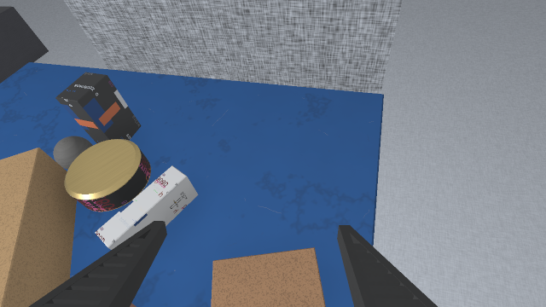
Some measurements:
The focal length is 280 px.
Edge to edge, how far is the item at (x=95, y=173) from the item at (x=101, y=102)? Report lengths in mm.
8

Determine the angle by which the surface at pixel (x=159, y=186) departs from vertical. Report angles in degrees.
90

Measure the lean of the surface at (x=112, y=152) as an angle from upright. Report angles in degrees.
90

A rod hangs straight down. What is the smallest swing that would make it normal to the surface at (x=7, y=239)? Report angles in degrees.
0

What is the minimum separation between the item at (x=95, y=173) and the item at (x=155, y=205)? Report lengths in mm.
32

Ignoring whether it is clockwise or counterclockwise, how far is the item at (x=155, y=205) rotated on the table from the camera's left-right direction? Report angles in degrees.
52

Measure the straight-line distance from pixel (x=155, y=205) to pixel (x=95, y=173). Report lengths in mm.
94

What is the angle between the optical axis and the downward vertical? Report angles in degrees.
39

